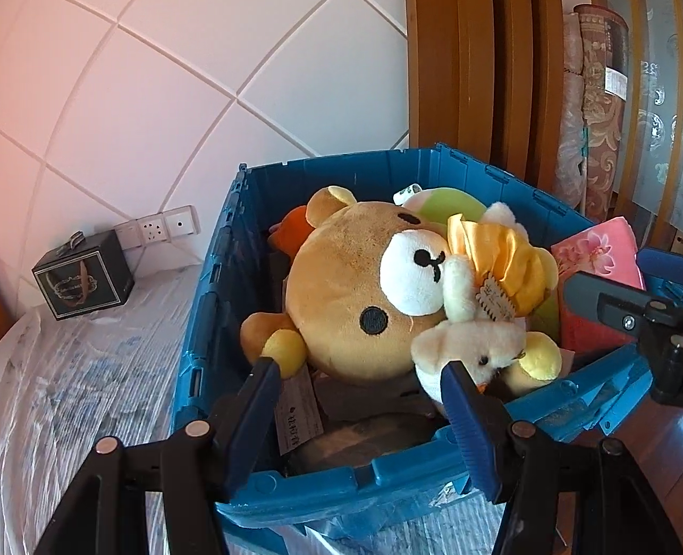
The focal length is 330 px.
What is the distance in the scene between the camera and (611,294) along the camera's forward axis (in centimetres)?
9.3

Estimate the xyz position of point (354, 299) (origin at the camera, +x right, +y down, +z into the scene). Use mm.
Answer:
(7, 12, 184)

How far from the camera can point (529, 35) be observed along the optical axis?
0.590 metres

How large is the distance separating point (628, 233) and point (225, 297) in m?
0.345

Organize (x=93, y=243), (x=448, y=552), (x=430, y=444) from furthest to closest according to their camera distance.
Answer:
(x=93, y=243) → (x=448, y=552) → (x=430, y=444)

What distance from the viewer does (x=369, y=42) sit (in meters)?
0.686

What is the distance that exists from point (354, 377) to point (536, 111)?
0.963 m

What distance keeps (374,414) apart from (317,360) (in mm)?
59

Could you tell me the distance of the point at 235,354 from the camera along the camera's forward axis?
23.4 cm

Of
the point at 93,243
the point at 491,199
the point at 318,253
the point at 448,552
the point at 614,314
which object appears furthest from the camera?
the point at 93,243

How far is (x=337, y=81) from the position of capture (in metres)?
0.731

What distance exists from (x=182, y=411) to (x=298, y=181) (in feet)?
1.784

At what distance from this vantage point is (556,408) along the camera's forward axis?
0.126m

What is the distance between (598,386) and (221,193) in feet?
2.855

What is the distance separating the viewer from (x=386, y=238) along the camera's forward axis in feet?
0.612

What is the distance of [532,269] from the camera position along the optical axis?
0.511 feet

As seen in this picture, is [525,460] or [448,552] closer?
[525,460]

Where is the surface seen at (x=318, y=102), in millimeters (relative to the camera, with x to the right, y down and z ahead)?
(-62, -447, 751)

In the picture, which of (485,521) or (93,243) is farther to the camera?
(93,243)

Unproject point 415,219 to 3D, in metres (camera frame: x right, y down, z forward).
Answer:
(0.046, -0.036, 0.198)

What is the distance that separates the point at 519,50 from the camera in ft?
2.015

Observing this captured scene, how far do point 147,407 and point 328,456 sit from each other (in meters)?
0.434

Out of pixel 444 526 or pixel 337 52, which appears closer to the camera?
pixel 444 526
